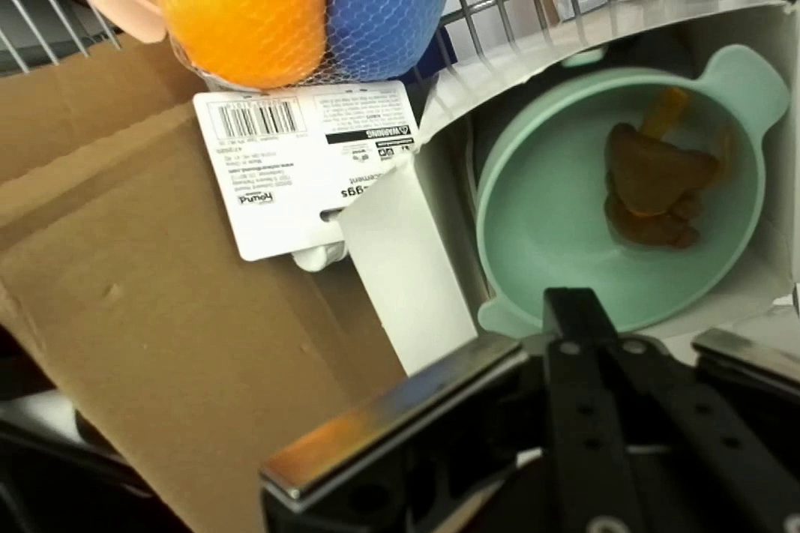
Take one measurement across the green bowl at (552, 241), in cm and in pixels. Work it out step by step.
True size: about 11.5 cm
Edges: (476, 199), (765, 185)
Size in the image = sqrt((765 - 476)^2 + (199 - 185)^2) = 289 px
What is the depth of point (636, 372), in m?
0.118
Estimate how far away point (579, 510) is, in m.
0.072
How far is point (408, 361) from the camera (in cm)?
22.4
